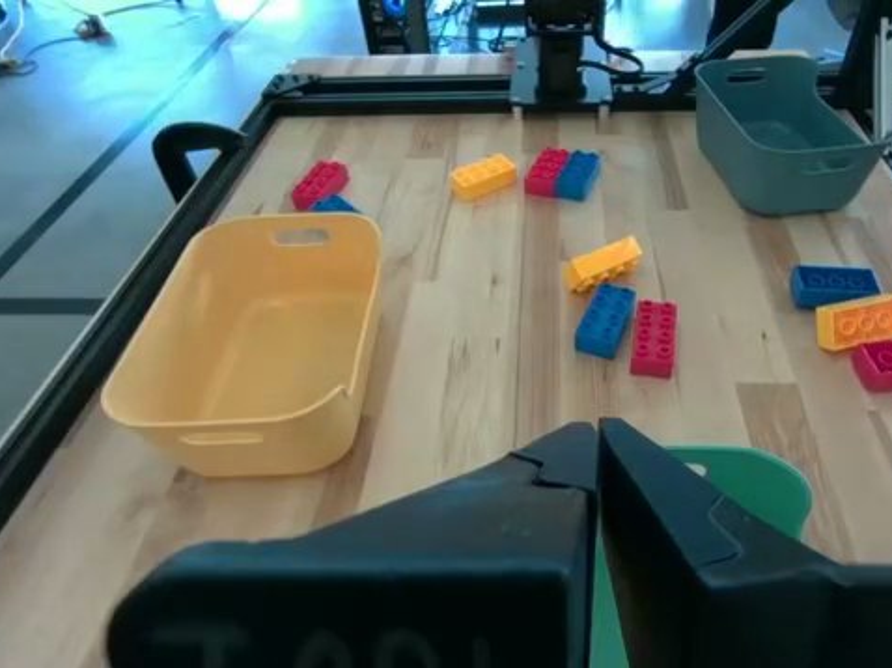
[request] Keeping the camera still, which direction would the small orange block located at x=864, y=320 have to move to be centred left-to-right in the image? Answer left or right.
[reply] Left.
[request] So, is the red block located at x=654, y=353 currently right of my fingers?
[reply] Yes.
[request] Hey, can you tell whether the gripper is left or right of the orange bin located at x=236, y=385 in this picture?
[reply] Right.
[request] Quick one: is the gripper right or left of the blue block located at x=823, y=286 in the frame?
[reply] Left.
